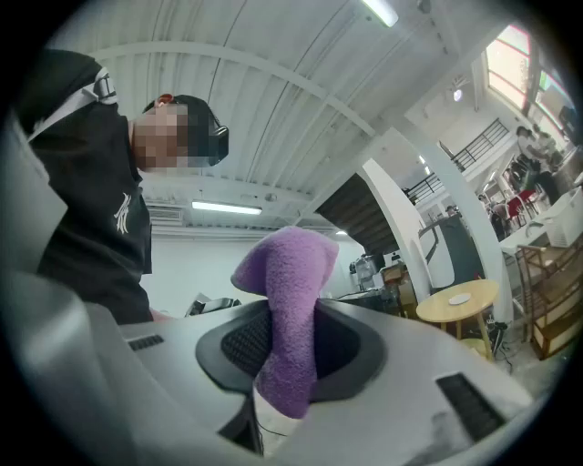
Query: Work out how far the spot at pixel (291, 258) is from the camera's viewpoint. In millimetres, please.
Result: 88
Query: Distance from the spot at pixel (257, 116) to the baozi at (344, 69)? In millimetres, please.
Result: not visible
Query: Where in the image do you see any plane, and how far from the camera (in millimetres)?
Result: plane not found
Query: I need to know: is the cloth at (291, 272) over 120 millimeters from the camera?
Result: no
